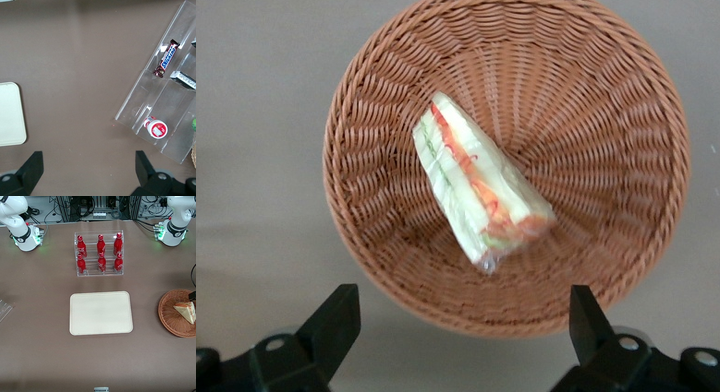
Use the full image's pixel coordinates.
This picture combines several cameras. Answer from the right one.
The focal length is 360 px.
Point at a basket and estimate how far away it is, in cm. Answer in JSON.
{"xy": [382, 68], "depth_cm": 28.0}
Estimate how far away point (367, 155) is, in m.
0.314
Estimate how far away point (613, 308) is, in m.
0.375
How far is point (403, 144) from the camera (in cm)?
32.7
